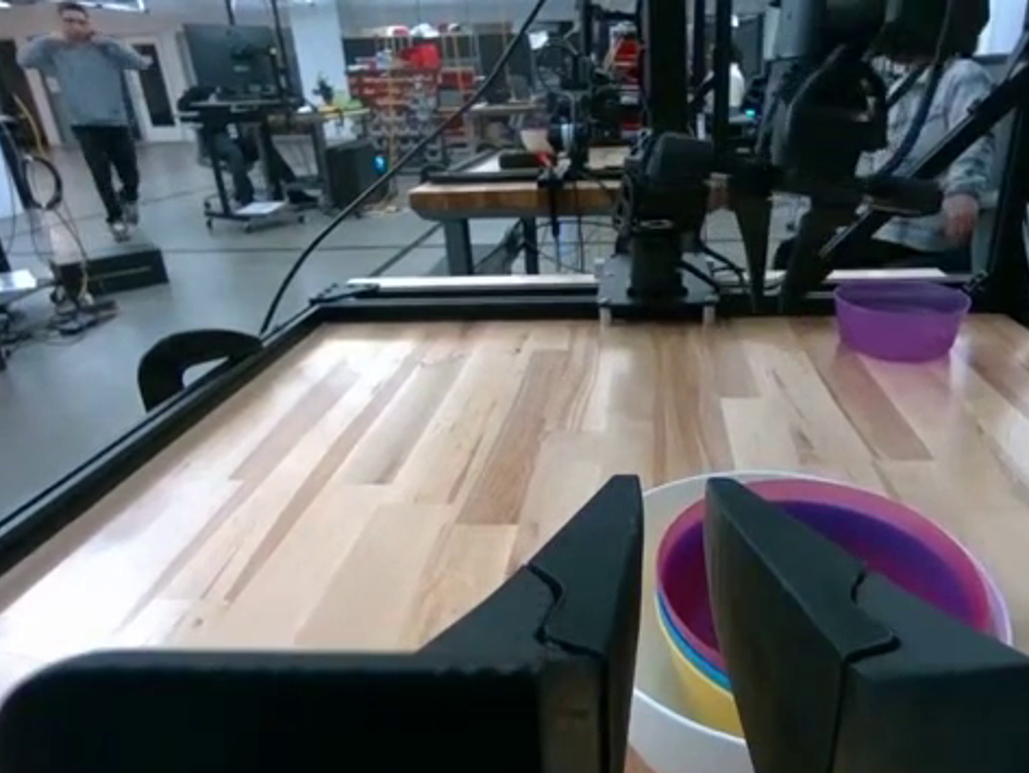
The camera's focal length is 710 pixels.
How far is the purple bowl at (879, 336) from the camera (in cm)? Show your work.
Actual span ≈ 10.9 cm
Edges: (838, 322), (960, 322)
Span in pixels = 960 − 838 = 122 px
Depth = focal length × actual span / span in pixels = 710 × 10.9 / 122 = 63.4 cm
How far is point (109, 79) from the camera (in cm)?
399.6
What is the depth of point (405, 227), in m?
4.314
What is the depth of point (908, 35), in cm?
37.6
